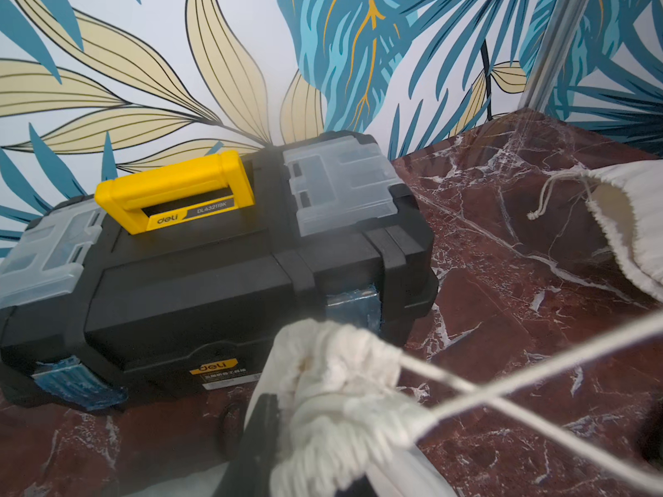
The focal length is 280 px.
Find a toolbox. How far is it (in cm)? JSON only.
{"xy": [144, 293], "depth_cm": 22.3}
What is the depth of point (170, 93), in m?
0.388
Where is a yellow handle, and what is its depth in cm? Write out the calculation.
Position in the image: (124, 196)
Edges: (106, 210), (246, 176)
Size in pixels = sqrt((246 - 106)^2 + (210 - 176)^2) = 144 px
Actual size: about 12.3 cm
Depth = focal length * actual size / size in pixels = 280 * 12.3 / 144 = 23.9 cm
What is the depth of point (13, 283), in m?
0.246
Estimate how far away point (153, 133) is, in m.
0.409
